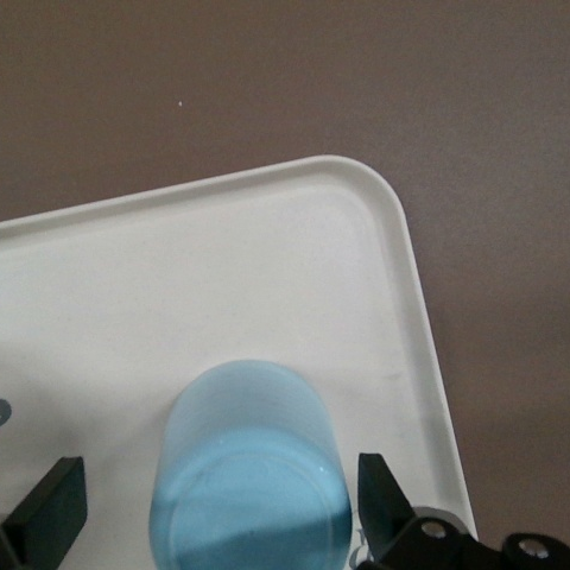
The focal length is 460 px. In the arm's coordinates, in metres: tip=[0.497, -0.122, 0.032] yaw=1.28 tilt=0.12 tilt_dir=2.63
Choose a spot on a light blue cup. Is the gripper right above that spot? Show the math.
Light blue cup: at (251, 498)
Spot straight below the gripper: (224, 464)
Error right in the picture ≈ 0.008 m
Error up in the picture ≈ 0.007 m, after correcting for the viewing angle (in raw pixels, the point is below the landing spot)
Picture right, in the arm's axes = (cos(yaw), sin(yaw)) = (cos(1.28), sin(1.28)) = (0.287, 0.958)
Picture up, in the arm's axes = (-sin(yaw), cos(yaw)) = (-0.958, 0.287)
Move = error right * picture right + error up * picture up = 0.008 * (0.287, 0.958) + 0.007 * (-0.958, 0.287) = (-0.004, 0.010) m
Target = tip + move = (0.497, -0.122) + (-0.004, 0.010) = (0.493, -0.112) m
Length of the move = sqrt((-0.004)^2 + 0.010^2) = 0.011 m
Lined up (within 0.02 m)? 0.011 < 0.02, so yes
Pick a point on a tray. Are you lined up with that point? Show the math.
Tray: at (74, 317)
Spot straight below the gripper: (224, 464)
Error right in the picture ≈ -0.068 m
Error up in the picture ≈ 0.053 m
Picture right, in the arm's axes = (cos(yaw), sin(yaw)) = (cos(1.28), sin(1.28)) = (0.287, 0.958)
Picture up, in the arm's axes = (-sin(yaw), cos(yaw)) = (-0.958, 0.287)
Move = error right * picture right + error up * picture up = -0.068 * (0.287, 0.958) + 0.053 * (-0.958, 0.287) = (-0.070, -0.050) m
Target = tip + move = (0.497, -0.122) + (-0.070, -0.050) = (0.427, -0.172) m
Length of the move = sqrt((-0.070)^2 + (-0.050)^2) = 0.086 m
Lined up (within 0.02 m)? 0.086 >= 0.02, so no
